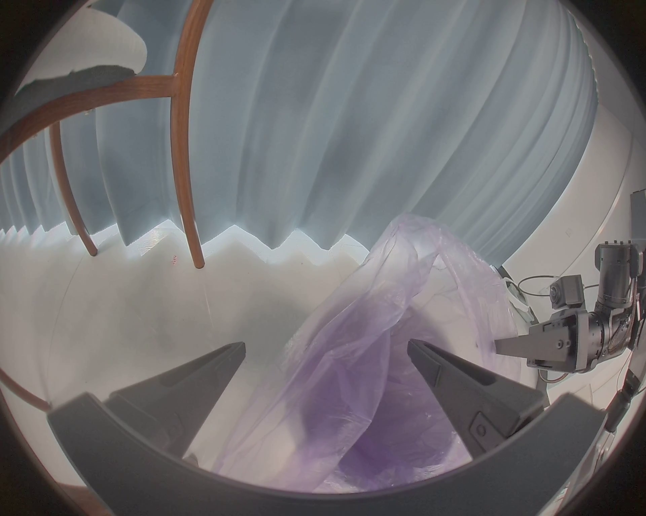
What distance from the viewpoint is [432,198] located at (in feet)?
1.851

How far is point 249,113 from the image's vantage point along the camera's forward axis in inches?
10.50

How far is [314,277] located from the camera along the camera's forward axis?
1.647 feet

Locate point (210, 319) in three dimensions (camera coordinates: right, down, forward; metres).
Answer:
(-0.237, 0.131, 0.319)

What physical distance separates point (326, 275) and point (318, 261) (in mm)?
56

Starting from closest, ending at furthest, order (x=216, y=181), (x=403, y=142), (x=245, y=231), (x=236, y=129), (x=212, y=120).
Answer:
(x=212, y=120)
(x=236, y=129)
(x=216, y=181)
(x=403, y=142)
(x=245, y=231)

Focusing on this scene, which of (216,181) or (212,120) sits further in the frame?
(216,181)

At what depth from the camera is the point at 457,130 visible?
31.8 cm

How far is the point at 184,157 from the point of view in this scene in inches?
7.59

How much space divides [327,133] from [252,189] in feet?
0.728

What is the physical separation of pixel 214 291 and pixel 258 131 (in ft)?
1.209

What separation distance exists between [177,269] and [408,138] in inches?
27.66

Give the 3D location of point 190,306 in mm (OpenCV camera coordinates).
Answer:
(-289, 105, 318)

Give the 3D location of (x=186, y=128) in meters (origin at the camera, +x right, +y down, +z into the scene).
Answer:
(-0.185, -0.177, 0.162)

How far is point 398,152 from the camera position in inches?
16.75

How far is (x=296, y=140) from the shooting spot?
28.9 centimetres

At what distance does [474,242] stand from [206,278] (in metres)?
1.260

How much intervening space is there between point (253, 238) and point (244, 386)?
40.0 cm

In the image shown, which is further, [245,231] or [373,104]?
[245,231]

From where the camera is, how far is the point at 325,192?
45.0 cm

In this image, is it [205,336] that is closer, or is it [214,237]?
[205,336]

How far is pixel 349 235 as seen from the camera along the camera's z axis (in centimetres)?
64.0

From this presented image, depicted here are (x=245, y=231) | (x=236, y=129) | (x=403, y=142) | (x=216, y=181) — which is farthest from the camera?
(x=245, y=231)
